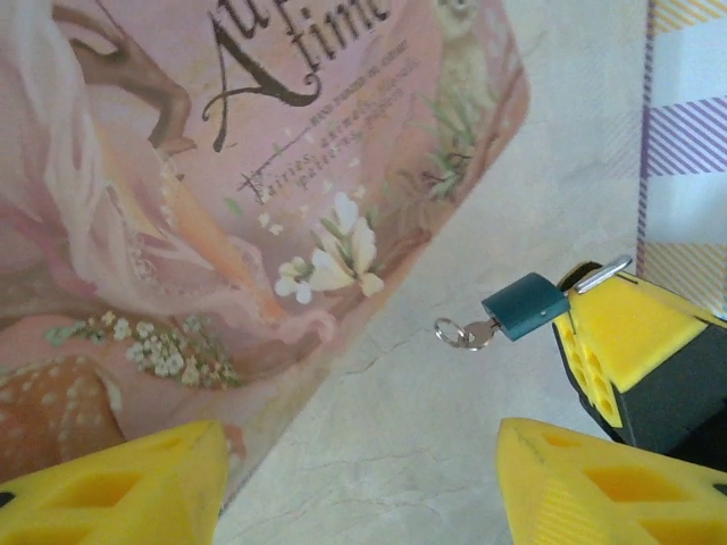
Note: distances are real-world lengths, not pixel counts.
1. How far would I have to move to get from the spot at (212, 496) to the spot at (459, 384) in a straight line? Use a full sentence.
Taking depth into account, the spot at (212, 496) and the spot at (459, 384) are 25.7 centimetres apart.
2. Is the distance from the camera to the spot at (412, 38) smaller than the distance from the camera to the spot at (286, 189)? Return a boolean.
false
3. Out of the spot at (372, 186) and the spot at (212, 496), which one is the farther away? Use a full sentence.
Of the spot at (372, 186) and the spot at (212, 496), the one with the larger depth is the spot at (372, 186).
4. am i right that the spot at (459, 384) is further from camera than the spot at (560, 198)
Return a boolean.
false
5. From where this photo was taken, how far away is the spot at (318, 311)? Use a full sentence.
From the look of it, the spot at (318, 311) is 12.8 centimetres from the camera.
